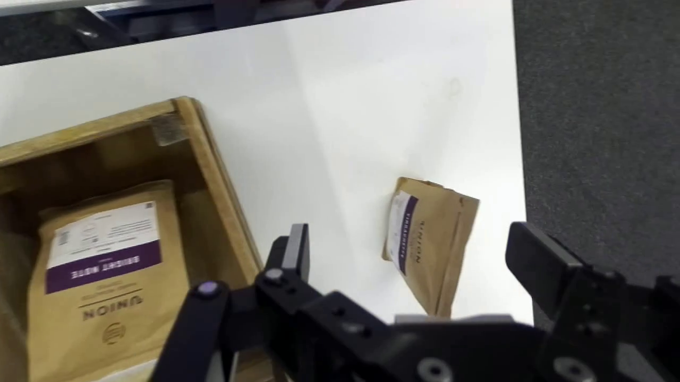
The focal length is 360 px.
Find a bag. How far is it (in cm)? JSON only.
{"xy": [433, 213], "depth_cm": 37.2}
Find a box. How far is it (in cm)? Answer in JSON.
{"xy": [173, 139], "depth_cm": 28.5}
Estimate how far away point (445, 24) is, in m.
0.47
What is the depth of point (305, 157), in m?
0.46
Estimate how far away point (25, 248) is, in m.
0.37
